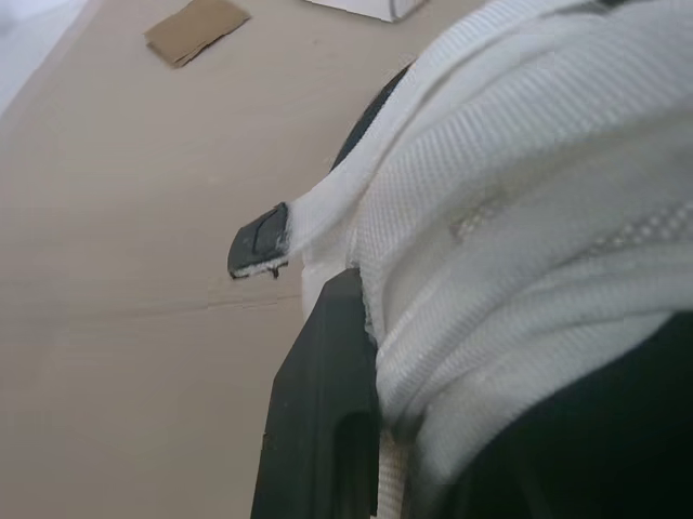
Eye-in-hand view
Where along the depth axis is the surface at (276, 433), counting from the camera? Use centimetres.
By my estimate, the surface at (276, 433) is 5.7 cm from the camera.
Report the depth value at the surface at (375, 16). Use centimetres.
The estimated depth of the surface at (375, 16) from the camera is 27.0 cm.
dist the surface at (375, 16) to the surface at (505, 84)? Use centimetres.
As the crow flies, the surface at (375, 16) to the surface at (505, 84) is 24.5 cm.
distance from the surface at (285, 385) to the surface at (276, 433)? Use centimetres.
The surface at (285, 385) and the surface at (276, 433) sit about 0.7 cm from each other.
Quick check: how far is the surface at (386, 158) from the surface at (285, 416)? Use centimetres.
The surface at (386, 158) and the surface at (285, 416) sit about 4.3 cm from each other.
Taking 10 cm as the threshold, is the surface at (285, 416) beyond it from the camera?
No.
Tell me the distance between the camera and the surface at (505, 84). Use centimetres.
The range from the camera to the surface at (505, 84) is 6.2 cm.
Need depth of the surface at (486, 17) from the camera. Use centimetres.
In this image, the depth of the surface at (486, 17) is roughly 7.1 cm.
